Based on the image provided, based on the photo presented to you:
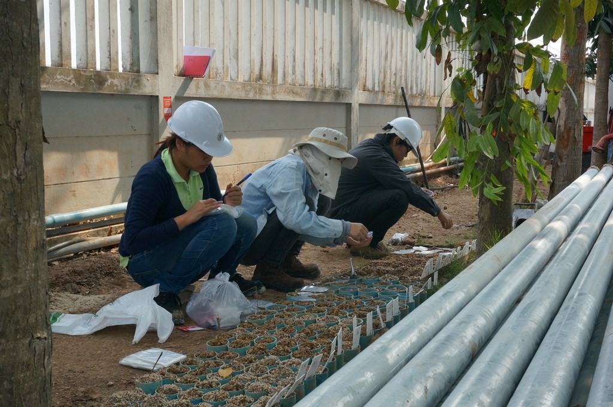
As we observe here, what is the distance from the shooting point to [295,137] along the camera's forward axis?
6.68m

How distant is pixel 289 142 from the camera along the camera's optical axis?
6.59 m

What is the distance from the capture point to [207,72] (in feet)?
17.7

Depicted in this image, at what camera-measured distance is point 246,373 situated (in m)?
2.31

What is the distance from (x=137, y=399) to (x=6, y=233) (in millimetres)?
1034

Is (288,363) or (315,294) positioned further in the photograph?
(315,294)

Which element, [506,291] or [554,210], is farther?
[554,210]

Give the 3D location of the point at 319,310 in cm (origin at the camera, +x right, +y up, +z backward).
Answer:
(7, -53, -313)

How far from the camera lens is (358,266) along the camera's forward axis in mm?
4340

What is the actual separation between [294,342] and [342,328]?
259mm

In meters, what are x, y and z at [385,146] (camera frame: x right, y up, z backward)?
(0.56, 0.40, -4.42)

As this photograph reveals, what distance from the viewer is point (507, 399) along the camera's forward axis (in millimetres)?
1384

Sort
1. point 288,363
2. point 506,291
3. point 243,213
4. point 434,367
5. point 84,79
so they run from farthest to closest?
point 84,79 → point 243,213 → point 288,363 → point 506,291 → point 434,367

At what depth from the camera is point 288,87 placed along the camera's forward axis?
6.39 m

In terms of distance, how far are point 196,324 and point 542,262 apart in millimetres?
1635

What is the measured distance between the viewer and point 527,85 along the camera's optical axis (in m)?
3.53

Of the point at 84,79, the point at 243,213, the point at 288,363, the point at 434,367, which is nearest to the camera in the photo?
the point at 434,367

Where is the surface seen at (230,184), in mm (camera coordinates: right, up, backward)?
(-403, 100, -3307)

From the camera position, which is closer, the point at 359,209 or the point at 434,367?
the point at 434,367

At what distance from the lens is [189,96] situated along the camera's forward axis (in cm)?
513

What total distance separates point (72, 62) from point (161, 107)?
2.63 ft

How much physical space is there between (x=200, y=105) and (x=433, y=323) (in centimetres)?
171

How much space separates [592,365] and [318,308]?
1.71 metres
